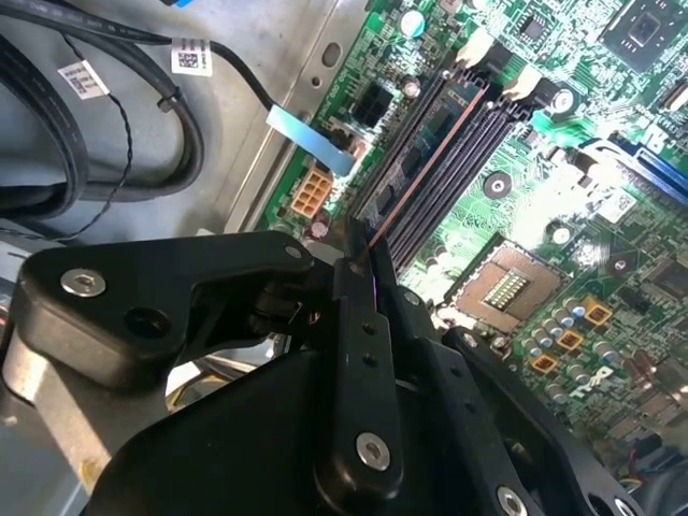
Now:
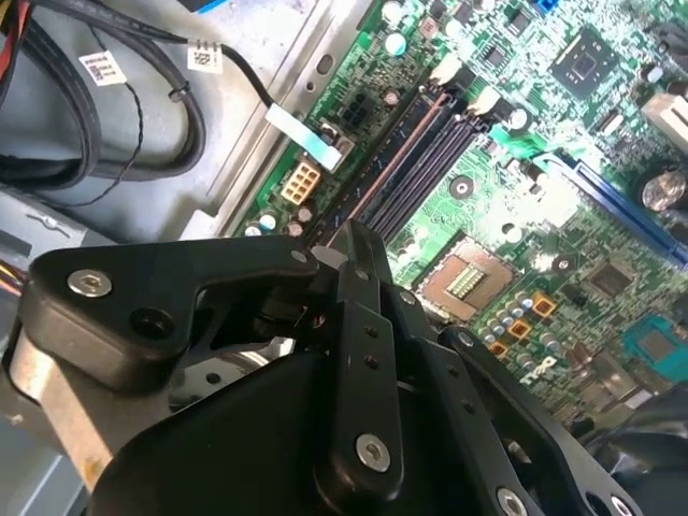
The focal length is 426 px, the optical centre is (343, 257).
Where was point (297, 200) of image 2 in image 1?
[309, 213]
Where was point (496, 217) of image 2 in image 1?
[538, 216]
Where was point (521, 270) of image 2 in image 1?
[570, 274]
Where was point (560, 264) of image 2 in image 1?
[616, 265]
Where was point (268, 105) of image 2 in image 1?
[268, 108]
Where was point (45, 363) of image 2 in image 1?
on the gripper
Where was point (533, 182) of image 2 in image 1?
[583, 173]
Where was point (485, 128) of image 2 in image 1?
[525, 115]
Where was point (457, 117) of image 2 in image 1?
[490, 105]
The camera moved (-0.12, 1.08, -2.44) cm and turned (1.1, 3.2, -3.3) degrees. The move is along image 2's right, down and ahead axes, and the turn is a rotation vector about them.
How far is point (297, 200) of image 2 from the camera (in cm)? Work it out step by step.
In image 1: (309, 213)
Lens distortion: small
Corrected for the turn = (309, 213) rotated by (-1.1, -3.2, 3.3) degrees = (287, 218)
Parallax in y = 218 − 200 = 18 px
Pixels from centre = 218 − 257 = -39 px
Depth = (focal length × move down − pixels from centre × move ahead) ÷ parallax = (426 × 1.08 − (-39) × (-2.44)) ÷ 18 = (460.08 − 95.16) ÷ 18 = 364.92 ÷ 18 = 20.3 cm
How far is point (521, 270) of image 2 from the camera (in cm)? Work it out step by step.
In image 1: (570, 274)
Lens distortion: small
Corrected for the turn = (570, 274) rotated by (-1.1, -3.2, 3.3) degrees = (539, 294)
Parallax in y = 294 − 270 = 24 px
Pixels from centre = 294 − 257 = 37 px
Depth = (focal length × move down − pixels from centre × move ahead) ÷ parallax = (426 × 1.08 − 37 × (-2.44)) ÷ 24 = (460.08 − (-90.28)) ÷ 24 = 550.36 ÷ 24 = 22.9 cm
